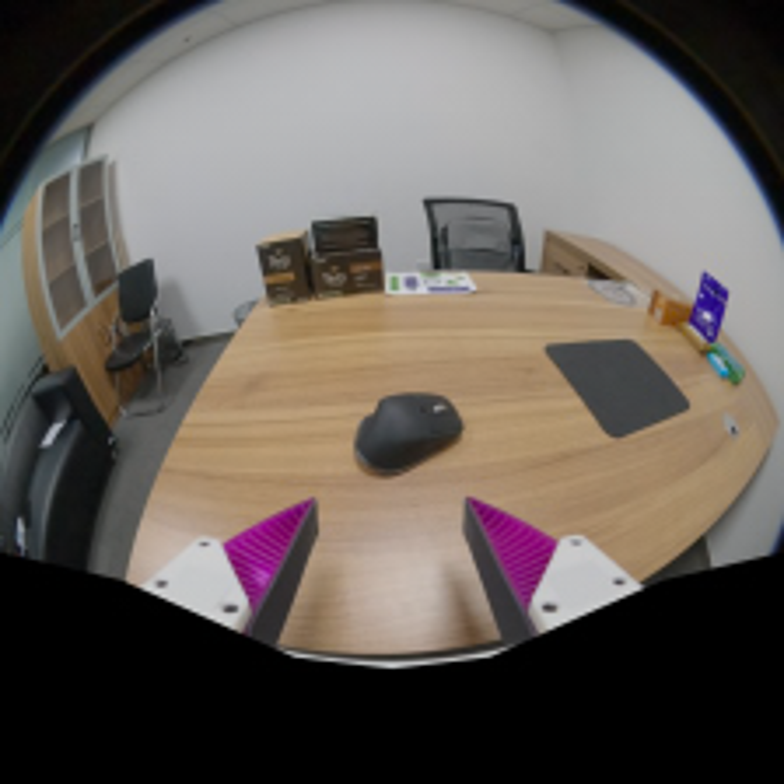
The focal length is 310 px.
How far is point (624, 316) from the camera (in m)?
0.558
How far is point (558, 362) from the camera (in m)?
0.425
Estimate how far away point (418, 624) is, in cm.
18.5
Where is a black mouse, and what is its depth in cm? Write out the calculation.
Location: (404, 432)
Endpoints: (386, 401), (423, 457)
Size in pixels = sqrt((423 - 386)**2 + (457 - 401)**2) = 67 px
True size ~ 6.6 cm
Distance = focal length * true size / size in pixels = 310 * 6.6 / 67 = 30.5 cm
